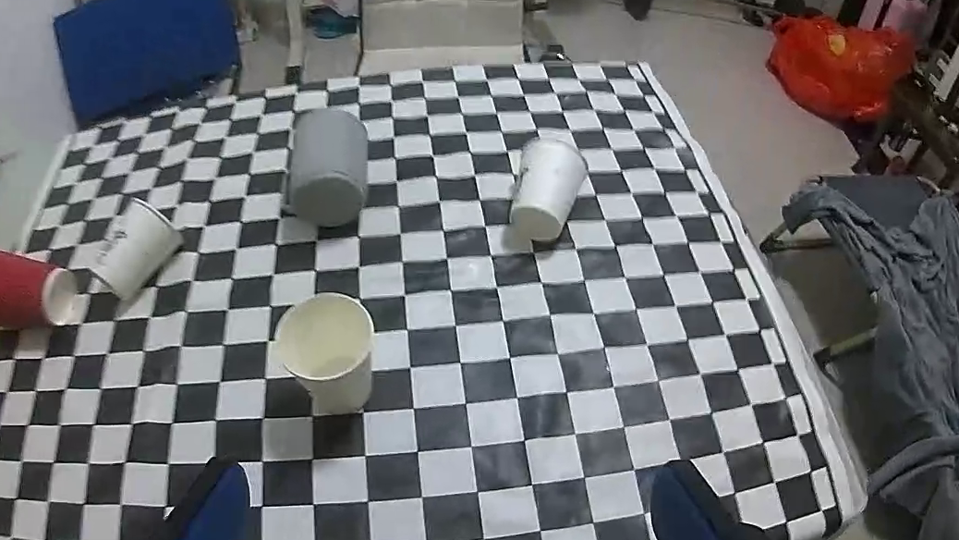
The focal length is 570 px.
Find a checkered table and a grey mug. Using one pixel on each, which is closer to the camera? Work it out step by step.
Checkered table: pixel (500, 451), depth: about 46.2 cm
Grey mug: pixel (326, 169), depth: about 53.6 cm
Compare the depths: 46.2 < 53.6
Answer: checkered table
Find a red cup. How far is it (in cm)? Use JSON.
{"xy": [19, 289], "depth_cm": 46.8}
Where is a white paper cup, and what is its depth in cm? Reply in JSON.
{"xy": [329, 351], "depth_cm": 42.5}
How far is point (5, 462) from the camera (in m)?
0.430
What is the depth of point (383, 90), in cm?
73.7
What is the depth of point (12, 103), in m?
0.882
